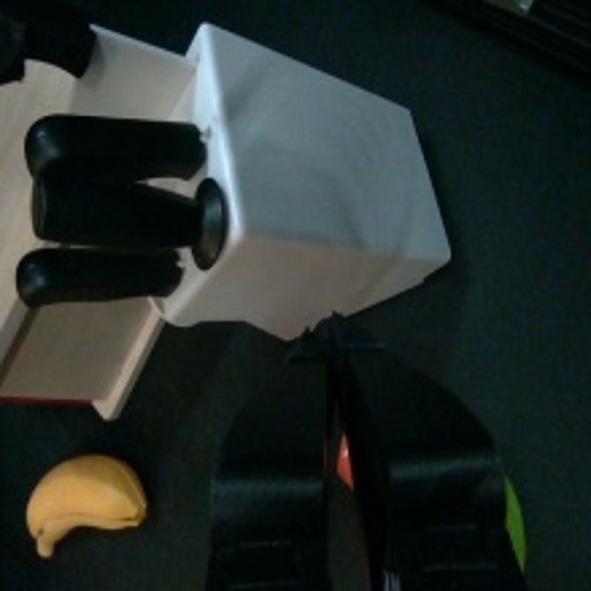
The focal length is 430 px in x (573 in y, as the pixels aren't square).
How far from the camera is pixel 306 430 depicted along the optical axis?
0.083m

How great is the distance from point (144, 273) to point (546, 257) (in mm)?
203

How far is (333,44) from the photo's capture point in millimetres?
296

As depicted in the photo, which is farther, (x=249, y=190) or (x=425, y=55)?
(x=425, y=55)

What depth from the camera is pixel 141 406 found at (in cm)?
30.1

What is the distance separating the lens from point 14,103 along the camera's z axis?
227 millimetres

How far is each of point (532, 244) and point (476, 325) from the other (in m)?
0.045

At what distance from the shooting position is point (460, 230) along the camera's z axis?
9.53 inches

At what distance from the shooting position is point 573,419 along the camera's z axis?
0.205 metres

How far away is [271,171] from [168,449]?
0.630 ft

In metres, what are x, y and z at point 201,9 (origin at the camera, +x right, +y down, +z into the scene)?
(-0.078, -0.177, 0.348)

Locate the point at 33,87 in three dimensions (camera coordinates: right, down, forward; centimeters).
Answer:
(-13.7, -8.2, 22.4)

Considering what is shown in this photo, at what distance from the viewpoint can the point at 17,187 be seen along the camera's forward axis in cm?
21.6

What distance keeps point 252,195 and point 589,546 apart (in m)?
0.198

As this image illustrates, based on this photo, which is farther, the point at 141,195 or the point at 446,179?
the point at 446,179

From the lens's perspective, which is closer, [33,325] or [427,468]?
[427,468]

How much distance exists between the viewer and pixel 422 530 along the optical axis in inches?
2.78

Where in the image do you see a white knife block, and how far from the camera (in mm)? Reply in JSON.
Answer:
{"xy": [303, 174], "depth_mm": 160}
